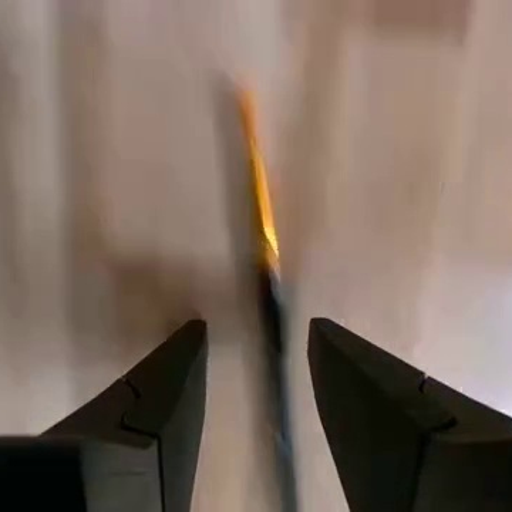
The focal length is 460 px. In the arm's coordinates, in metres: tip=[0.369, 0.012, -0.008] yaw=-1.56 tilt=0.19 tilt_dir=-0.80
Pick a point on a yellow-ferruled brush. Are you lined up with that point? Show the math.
Yellow-ferruled brush: at (266, 256)
Going straight down, the gripper lands at: (263, 330)
Offset right in the picture ≈ -0.001 m
Offset up in the picture ≈ 0.018 m
Picture right, in the arm's axes = (cos(yaw), sin(yaw)) = (cos(-1.56), sin(-1.56)) = (0.011, -1.000)
Picture up, in the arm's axes = (-sin(yaw), cos(yaw)) = (1.000, 0.011)
Move = offset right * picture right + offset up * picture up = -0.001 * (0.011, -1.000) + 0.018 * (1.000, 0.011) = (0.018, 0.001) m
Target = tip + move = (0.369, 0.012) + (0.018, 0.001) = (0.387, 0.013) m
Length of the move = sqrt(0.018^2 + 0.001^2) = 0.018 m
Lined up (within 0.02 m)? 0.018 < 0.02, so yes
